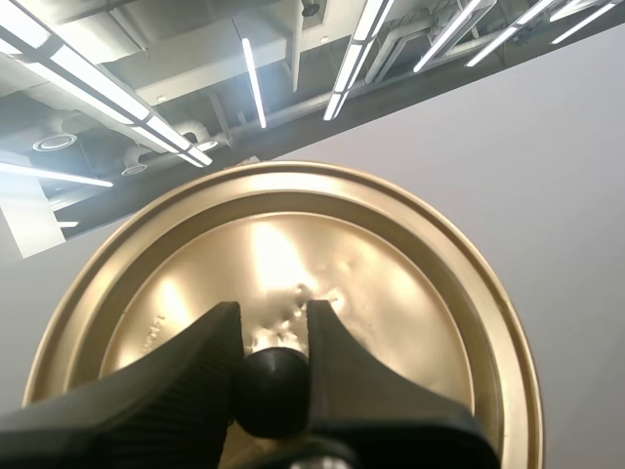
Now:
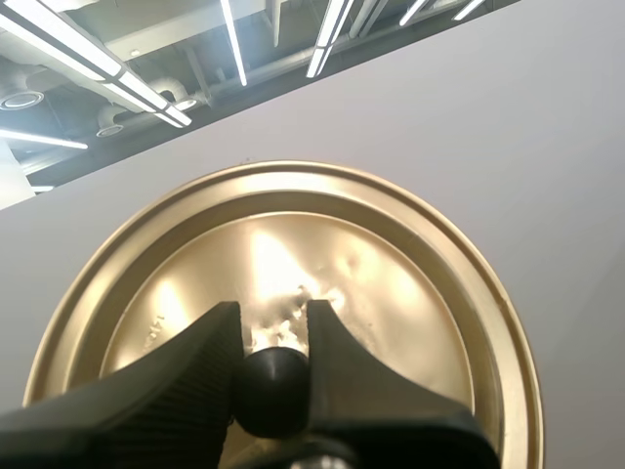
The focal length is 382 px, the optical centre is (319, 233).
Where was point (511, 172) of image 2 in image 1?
[526, 220]
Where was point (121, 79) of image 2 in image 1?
[148, 123]
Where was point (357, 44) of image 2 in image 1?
[373, 89]
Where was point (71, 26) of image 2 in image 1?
[106, 76]
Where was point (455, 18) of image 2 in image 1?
[467, 64]
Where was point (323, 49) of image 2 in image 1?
[340, 94]
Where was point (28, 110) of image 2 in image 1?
[61, 151]
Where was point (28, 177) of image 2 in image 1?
[55, 213]
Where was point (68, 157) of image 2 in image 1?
[94, 195]
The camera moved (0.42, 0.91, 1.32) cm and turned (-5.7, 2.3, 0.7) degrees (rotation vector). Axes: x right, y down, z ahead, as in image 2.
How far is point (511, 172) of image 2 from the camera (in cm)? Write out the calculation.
Same point in image 1: (526, 220)
Lens distortion: small
With the camera's turn undone = (526, 220) rotated by (5.7, -2.3, -0.7) degrees = (508, 180)
Shift in y = 180 - 172 = 8 px, too small to triangulate
Estimated depth ≈ 49.1 cm
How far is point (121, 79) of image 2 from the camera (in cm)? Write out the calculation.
Same point in image 1: (148, 123)
Lens distortion: small
With the camera's turn undone = (148, 123) rotated by (5.7, -2.3, -0.7) degrees = (121, 80)
Shift in y = 80 - 79 = 1 px, too small to triangulate
Estimated depth ≈ 290.5 cm
